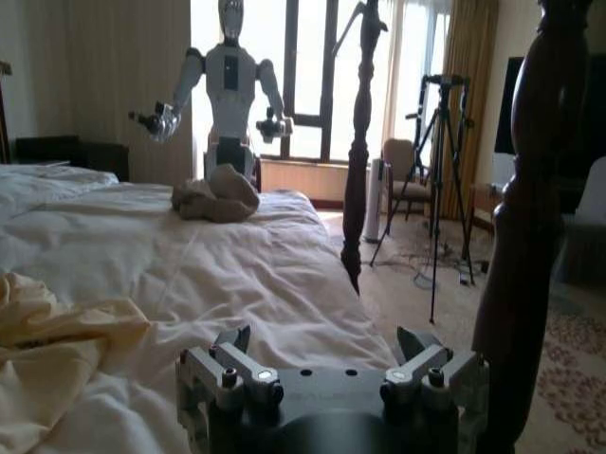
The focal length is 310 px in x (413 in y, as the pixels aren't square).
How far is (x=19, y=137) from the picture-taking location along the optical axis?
2446 millimetres

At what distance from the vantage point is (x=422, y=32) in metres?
4.462

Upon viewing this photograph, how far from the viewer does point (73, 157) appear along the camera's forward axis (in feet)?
7.826

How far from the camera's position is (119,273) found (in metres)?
0.695

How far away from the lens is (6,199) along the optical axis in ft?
3.307

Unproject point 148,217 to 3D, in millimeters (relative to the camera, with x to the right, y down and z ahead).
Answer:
(-559, -25, 1114)

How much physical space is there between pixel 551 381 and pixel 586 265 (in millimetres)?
1939

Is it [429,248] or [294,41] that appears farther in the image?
[294,41]

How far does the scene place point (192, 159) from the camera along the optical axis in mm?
3356

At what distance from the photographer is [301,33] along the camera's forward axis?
14.681 feet

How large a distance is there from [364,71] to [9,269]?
119.4 cm

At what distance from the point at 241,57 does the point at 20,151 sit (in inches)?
77.87

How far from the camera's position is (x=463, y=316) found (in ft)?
6.718

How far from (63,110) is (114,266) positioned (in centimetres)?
305.8

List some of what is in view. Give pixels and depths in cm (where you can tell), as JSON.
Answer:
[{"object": "clothes", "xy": [56, 350], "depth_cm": 41.5}, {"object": "tripod", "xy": [440, 172]}]

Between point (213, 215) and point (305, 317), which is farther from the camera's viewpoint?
point (213, 215)

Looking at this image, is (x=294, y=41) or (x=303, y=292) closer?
(x=303, y=292)

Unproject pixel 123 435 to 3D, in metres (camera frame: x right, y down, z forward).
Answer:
(-0.205, 0.179, 0.349)
